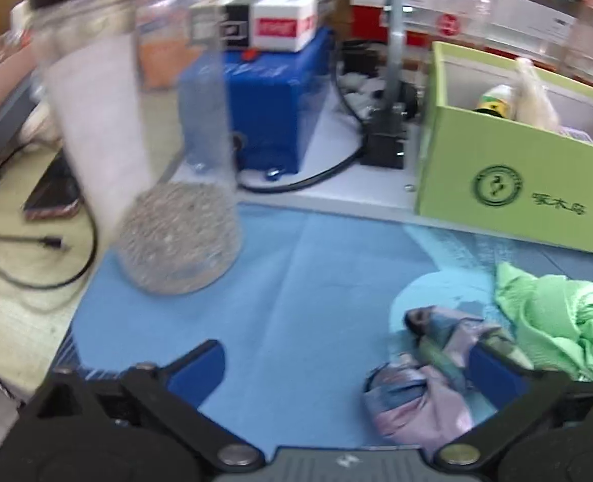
### The surface at <515, 31> and the surface at <53, 256>: which is further from the camera?
The surface at <515, 31>.

### Let me check the distance from the surface at <238, 147> to the surface at <515, 31>.
About 34.2 cm.

### Which one's nearer, the surface at <518, 388> or the surface at <238, 147>?
The surface at <518, 388>.

### Work out how far the surface at <504, 257> is from the surface at <57, 273>.
About 35.0 cm.

### I need to know which is nearer the camera, the surface at <504, 257> or the surface at <153, 264>.
The surface at <153, 264>.

### How much is the distance from the surface at <518, 388> to the surface at <53, 256>?
About 33.0 cm.

### How far is the surface at <57, 273> from where the picture was taken?
About 26.2 cm.

